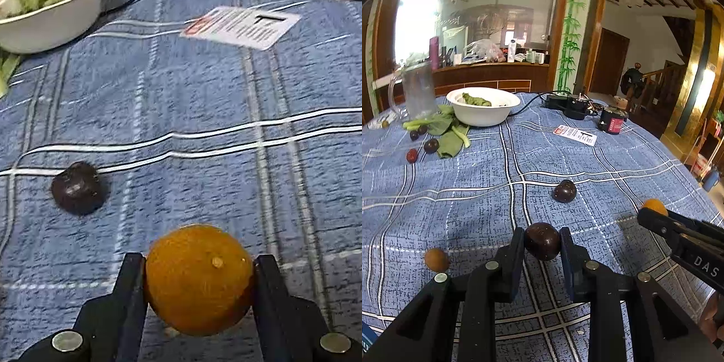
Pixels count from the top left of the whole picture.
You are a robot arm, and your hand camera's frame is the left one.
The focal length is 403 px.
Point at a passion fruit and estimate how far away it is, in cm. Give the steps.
Position in the image: (79, 188)
Edge pixels: (65, 169), (93, 212)
Apparent size = √((93 − 65)² + (212 − 169)²) = 51 px
Actual size ≈ 2.6 cm
Depth = focal length × actual size ÷ apparent size = 403 × 2.6 ÷ 51 = 20.5 cm
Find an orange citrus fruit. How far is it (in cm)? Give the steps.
Position in the image: (199, 278)
Edge pixels: (145, 280), (256, 280)
Apparent size = 256 − 145 = 111 px
Actual size ≈ 3.0 cm
Depth = focal length × actual size ÷ apparent size = 403 × 3.0 ÷ 111 = 10.9 cm
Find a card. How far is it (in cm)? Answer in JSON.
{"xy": [240, 27], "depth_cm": 29.4}
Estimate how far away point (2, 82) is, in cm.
32.8
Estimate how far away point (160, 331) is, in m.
0.14
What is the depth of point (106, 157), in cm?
22.2
